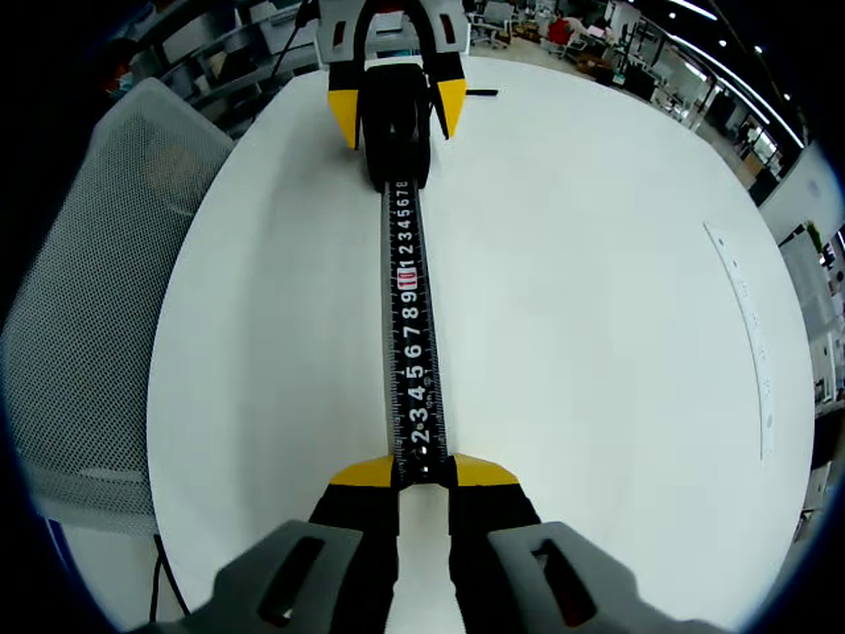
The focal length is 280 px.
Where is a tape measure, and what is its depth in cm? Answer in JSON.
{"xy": [420, 452], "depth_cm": 11.3}
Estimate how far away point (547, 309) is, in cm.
15.3
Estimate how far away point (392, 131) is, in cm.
14.1
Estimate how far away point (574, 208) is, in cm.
18.4
